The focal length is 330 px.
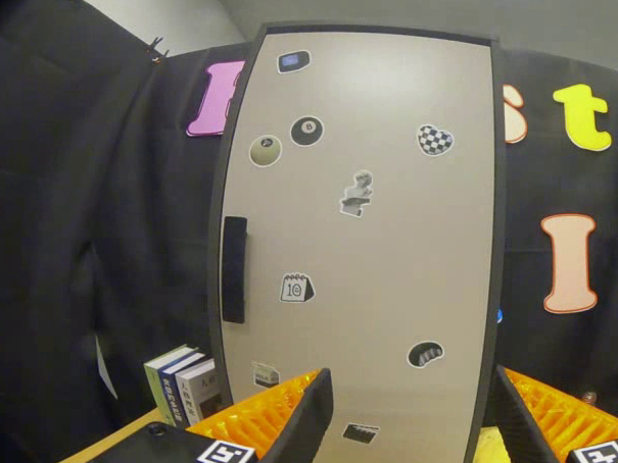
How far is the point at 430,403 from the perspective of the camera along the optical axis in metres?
0.382

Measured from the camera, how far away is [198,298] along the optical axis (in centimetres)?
92.7

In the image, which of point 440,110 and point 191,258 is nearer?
point 440,110

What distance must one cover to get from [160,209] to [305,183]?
748 mm

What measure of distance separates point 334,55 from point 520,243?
686 mm

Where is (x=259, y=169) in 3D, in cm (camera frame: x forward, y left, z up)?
(43.7, 6.8, 9.2)

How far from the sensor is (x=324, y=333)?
0.414m

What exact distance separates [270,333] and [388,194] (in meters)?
0.259

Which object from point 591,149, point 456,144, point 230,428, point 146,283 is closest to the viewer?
point 230,428

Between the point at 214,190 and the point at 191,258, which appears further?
the point at 191,258

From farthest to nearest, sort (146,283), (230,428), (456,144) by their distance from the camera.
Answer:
1. (146,283)
2. (456,144)
3. (230,428)

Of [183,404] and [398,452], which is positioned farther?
[183,404]

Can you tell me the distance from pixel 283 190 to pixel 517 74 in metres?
0.882

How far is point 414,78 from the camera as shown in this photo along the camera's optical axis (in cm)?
40.0

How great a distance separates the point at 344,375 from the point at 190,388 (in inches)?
12.31

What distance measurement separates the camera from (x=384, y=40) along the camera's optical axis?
414mm

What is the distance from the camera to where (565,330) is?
0.665m

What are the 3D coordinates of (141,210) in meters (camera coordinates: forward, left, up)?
(1.002, 0.562, 0.079)

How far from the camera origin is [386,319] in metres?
0.397

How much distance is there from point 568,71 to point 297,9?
5.990 feet

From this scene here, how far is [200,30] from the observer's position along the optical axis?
1.642 metres

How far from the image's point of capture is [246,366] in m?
0.438

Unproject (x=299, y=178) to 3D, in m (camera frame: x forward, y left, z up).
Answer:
(0.425, 0.014, 0.076)
